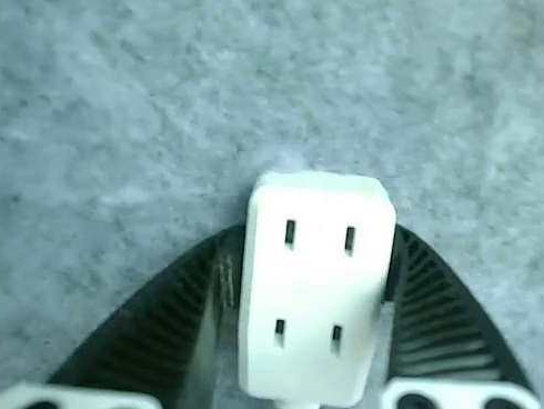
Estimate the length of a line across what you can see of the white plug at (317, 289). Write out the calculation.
True size ≈ 3.2 cm
Endpoints: (243, 284), (381, 295)
Size in the image = √((381 - 243)² + (295 - 284)²) = 138 px
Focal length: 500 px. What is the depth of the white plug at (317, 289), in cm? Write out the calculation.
Distance = focal length × true size / size in the image = 500 × 3.2 / 138 = 11.6 cm
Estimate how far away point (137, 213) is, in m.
0.137
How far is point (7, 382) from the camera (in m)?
0.149
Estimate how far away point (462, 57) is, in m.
0.131
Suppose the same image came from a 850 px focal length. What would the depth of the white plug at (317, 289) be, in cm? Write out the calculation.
Distance = focal length × true size / size in the image = 850 × 3.2 / 138 = 19.7 cm
